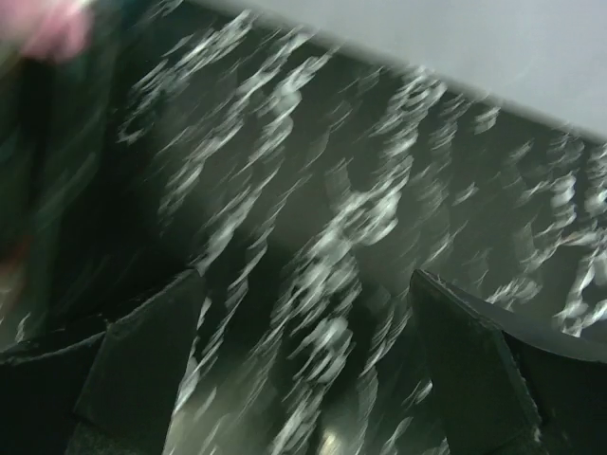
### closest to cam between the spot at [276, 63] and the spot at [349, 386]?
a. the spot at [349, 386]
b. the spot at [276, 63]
a. the spot at [349, 386]

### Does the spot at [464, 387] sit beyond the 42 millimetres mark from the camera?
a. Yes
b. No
a. Yes

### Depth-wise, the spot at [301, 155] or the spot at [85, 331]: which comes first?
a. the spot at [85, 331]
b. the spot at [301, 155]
a. the spot at [85, 331]

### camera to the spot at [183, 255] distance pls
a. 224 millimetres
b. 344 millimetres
b. 344 millimetres

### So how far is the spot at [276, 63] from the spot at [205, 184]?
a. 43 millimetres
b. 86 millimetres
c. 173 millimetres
c. 173 millimetres

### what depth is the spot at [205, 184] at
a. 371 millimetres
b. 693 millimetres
a. 371 millimetres

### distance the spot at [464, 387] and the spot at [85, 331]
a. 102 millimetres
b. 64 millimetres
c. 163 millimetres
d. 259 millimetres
a. 102 millimetres

